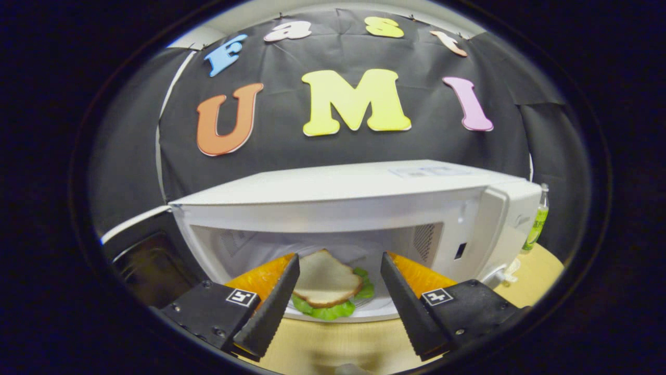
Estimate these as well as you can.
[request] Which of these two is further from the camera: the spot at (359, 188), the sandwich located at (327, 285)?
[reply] The sandwich located at (327, 285).
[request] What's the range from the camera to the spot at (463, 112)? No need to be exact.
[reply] ~429 millimetres.
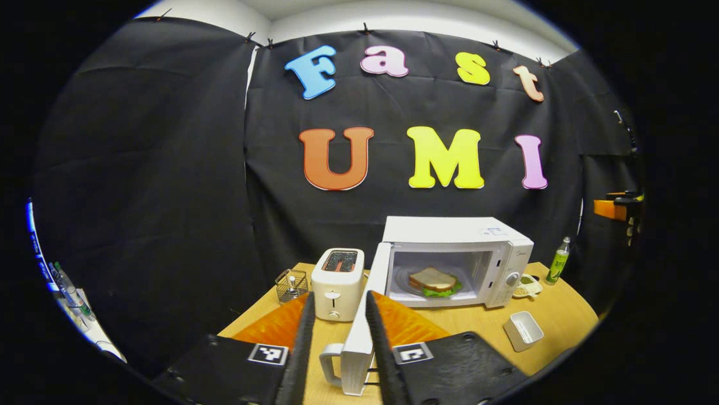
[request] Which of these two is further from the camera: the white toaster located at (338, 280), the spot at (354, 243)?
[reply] The spot at (354, 243).
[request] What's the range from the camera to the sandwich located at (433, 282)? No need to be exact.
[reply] ~508 millimetres.
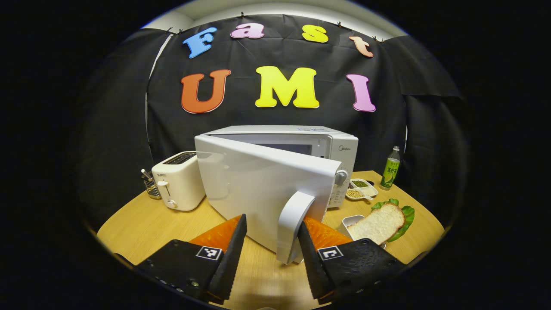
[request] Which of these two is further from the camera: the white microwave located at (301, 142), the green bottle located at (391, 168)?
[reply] The green bottle.
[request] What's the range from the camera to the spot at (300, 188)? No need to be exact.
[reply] ~130 millimetres.
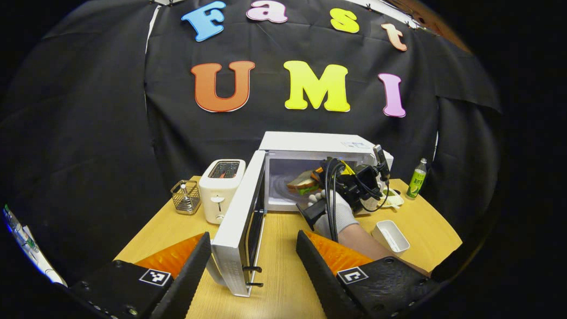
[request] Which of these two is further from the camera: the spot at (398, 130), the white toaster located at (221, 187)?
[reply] The spot at (398, 130).
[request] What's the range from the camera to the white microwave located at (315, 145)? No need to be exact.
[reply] ~504 millimetres.
